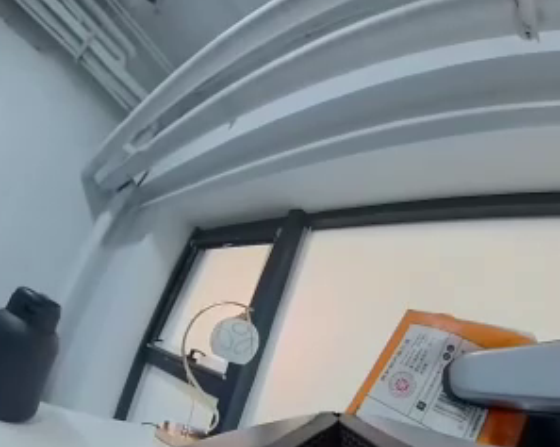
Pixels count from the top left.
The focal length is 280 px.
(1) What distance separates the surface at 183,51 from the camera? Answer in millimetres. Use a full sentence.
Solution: The surface at 183,51 has a depth from the camera of 2503 mm.
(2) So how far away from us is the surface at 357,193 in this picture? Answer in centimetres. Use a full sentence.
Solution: The z-distance from the camera to the surface at 357,193 is 115.3 cm.
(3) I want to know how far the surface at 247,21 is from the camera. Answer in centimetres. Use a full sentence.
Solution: The range from the camera to the surface at 247,21 is 95.0 cm.
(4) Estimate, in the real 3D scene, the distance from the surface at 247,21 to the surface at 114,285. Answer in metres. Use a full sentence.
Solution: The segment joining the surface at 247,21 and the surface at 114,285 has a length of 1.700 m.
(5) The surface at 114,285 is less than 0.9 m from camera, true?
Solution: Nope.
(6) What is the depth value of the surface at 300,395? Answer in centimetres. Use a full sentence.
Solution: The estimated depth of the surface at 300,395 from the camera is 94.2 cm.
